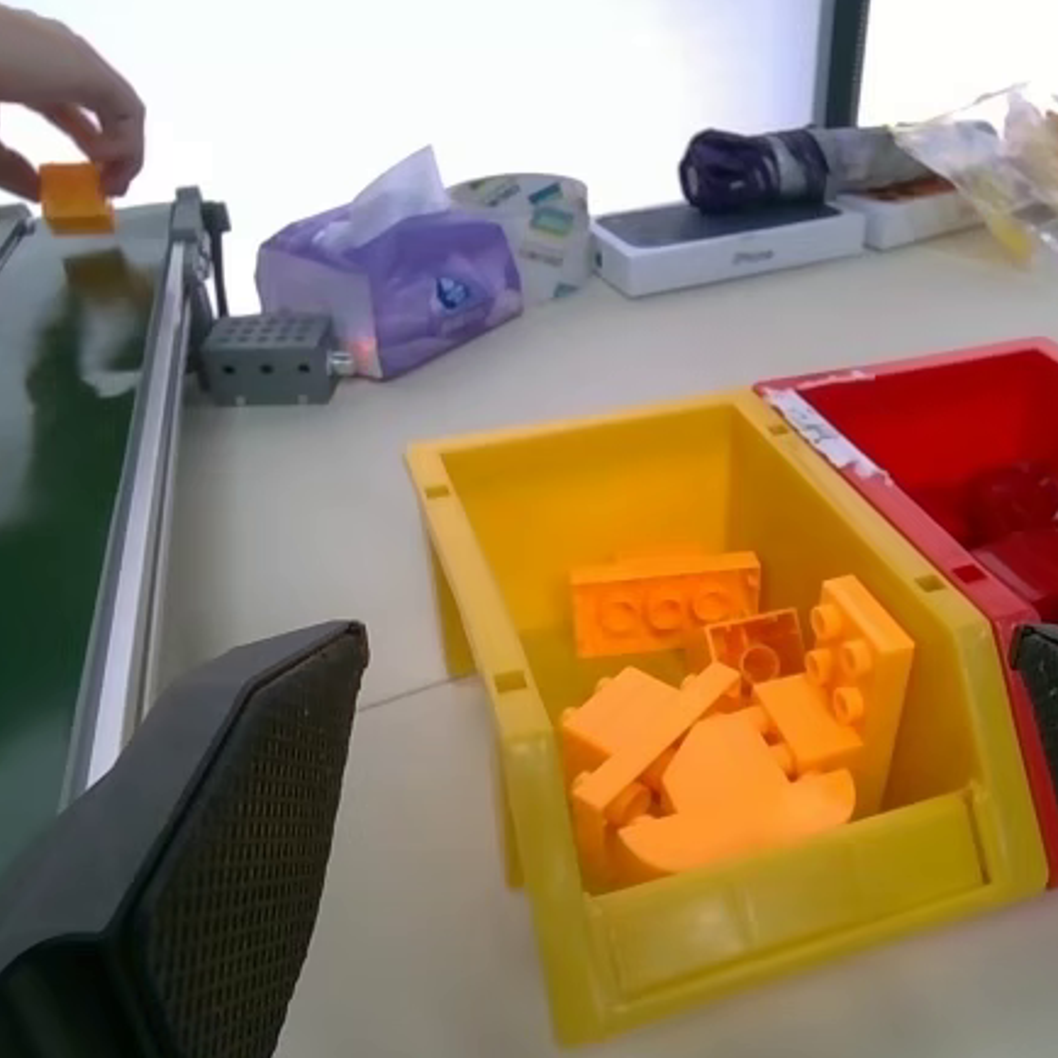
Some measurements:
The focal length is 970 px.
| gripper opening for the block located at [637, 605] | 0.031 m |
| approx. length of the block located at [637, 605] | 0.063 m |
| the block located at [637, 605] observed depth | 0.325 m |
